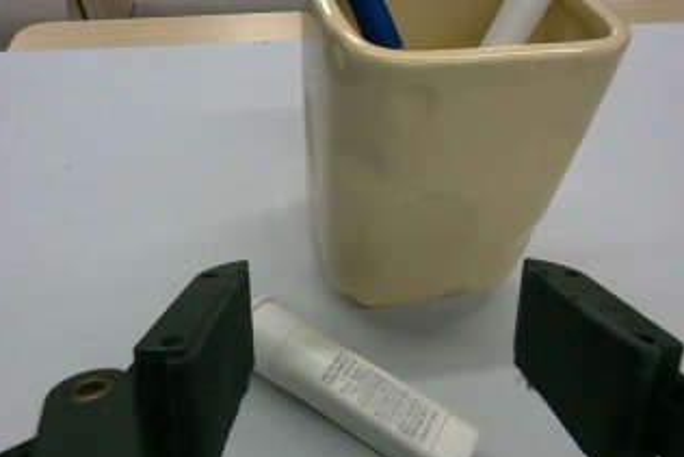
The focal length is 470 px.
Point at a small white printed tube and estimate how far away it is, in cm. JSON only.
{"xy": [366, 395], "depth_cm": 15.4}
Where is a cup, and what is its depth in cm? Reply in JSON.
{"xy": [442, 163], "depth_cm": 13.5}
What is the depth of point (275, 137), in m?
0.27
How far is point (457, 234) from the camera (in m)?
0.16
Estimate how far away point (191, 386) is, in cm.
6.9
